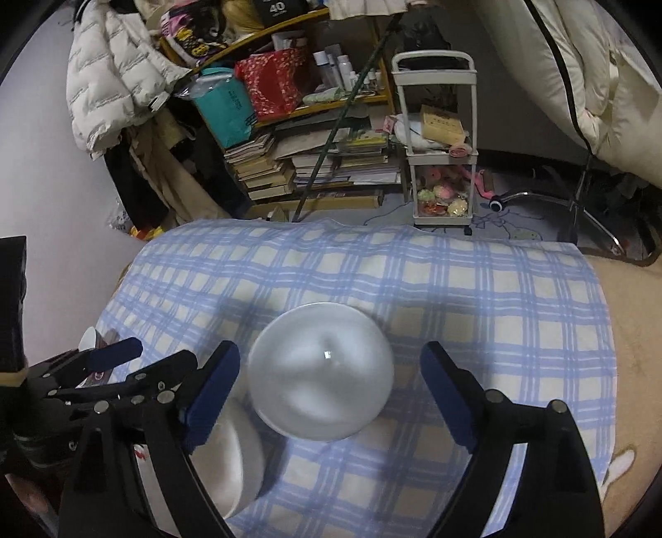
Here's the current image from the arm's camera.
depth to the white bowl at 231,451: 14 cm.
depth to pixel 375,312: 25 cm.
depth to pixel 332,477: 16 cm.
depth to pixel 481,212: 79 cm.
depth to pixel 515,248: 25 cm.
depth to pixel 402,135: 60 cm.
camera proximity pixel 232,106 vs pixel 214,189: Pixel 232,106.
